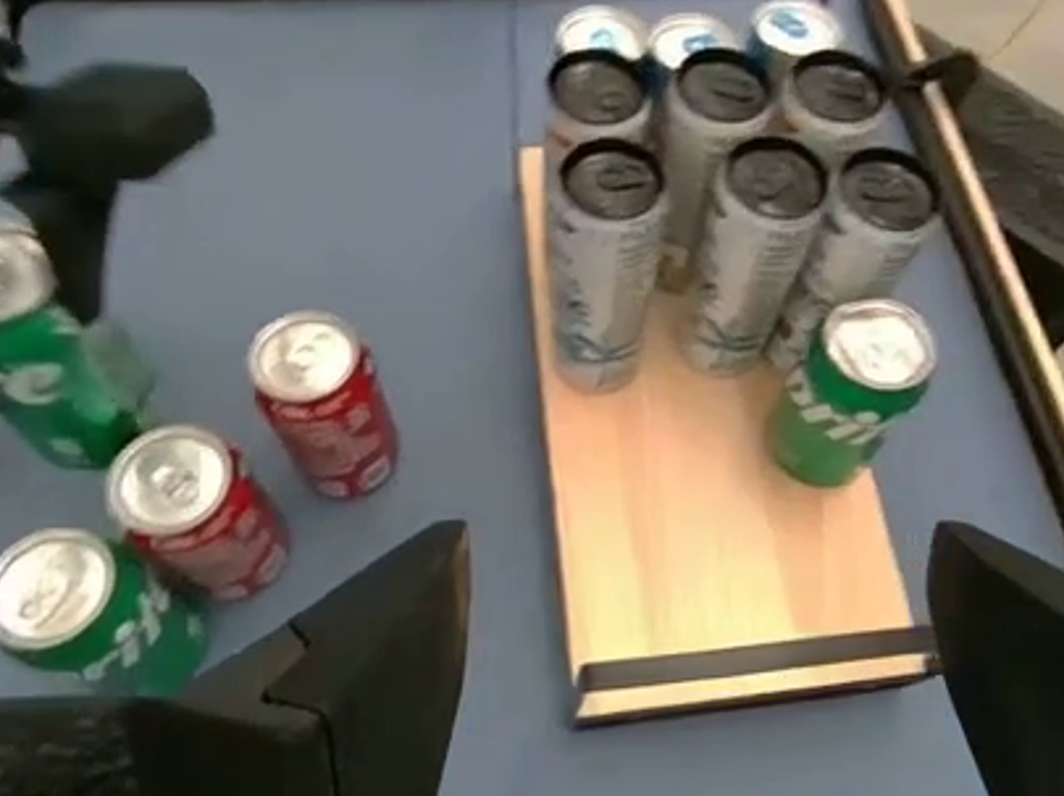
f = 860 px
- If this photo were rotated 180 degrees, would the green Sprite can near <56, 371> end up to the left or right of the red can near <308, 361>?
- right
- To stack the green Sprite can near <56, 371> on top of the red can near <308, 361>, which way across the picture must the green Sprite can near <56, 371> be moved, left or right?
- right
